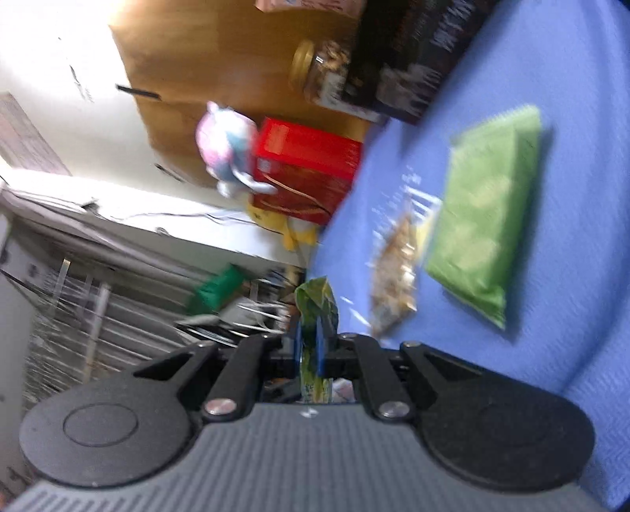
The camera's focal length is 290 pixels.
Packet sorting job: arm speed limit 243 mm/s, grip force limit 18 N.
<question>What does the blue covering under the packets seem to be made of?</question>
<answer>Cloth or fabric</answer>
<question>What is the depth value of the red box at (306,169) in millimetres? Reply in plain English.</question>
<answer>It's about 511 millimetres away.</answer>
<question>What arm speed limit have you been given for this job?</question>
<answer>243 mm/s</answer>
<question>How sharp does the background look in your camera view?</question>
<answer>Somewhat soft and blurry</answer>
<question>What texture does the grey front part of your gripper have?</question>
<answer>It has a ridged surface with many parallel lines.</answer>
